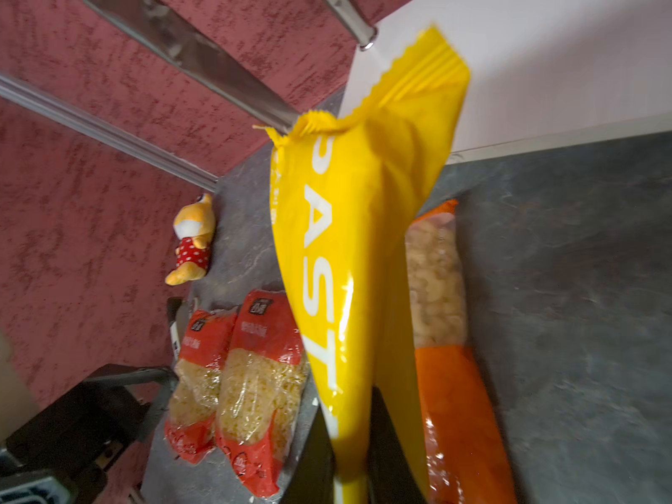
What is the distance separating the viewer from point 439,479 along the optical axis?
191 millimetres

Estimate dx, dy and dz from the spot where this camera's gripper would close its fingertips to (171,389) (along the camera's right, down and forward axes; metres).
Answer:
(-0.128, 0.050, 0.128)

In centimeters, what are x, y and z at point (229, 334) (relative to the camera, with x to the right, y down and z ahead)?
(-17.4, 12.7, 47.6)

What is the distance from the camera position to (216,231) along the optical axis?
2.402 ft

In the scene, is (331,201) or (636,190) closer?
(331,201)

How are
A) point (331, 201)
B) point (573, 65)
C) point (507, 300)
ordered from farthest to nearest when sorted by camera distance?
point (507, 300)
point (573, 65)
point (331, 201)

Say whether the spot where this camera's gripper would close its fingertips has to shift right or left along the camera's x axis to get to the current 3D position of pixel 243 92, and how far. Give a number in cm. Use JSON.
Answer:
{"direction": "left", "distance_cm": 8.3}

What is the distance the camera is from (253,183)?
2.155 feet

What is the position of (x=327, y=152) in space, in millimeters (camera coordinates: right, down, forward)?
(-2, -22, 66)

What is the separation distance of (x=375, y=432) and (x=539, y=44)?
266 mm

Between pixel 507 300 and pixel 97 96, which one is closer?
pixel 507 300

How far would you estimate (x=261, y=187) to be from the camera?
2.033ft

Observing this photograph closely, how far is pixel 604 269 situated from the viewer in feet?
0.63

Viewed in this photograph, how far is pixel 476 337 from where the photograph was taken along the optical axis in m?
0.24

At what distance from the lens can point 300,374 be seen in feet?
1.19

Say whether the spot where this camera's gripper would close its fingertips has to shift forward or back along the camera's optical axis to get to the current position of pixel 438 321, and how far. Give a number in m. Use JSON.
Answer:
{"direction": "forward", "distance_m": 0.128}

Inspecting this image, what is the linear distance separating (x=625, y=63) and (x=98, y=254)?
0.89 meters

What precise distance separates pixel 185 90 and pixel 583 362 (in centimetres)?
72.5

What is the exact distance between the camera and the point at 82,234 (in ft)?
2.17

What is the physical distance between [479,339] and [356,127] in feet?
0.75

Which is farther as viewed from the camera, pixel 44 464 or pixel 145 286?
pixel 145 286

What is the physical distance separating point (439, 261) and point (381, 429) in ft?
0.62

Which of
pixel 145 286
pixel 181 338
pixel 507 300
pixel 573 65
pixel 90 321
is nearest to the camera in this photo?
pixel 573 65

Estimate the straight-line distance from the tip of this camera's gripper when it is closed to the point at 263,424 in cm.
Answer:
30.9

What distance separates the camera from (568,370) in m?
0.19

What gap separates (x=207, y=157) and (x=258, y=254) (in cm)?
40.9

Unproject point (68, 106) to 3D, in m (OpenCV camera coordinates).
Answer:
(-0.597, -0.304, 0.647)
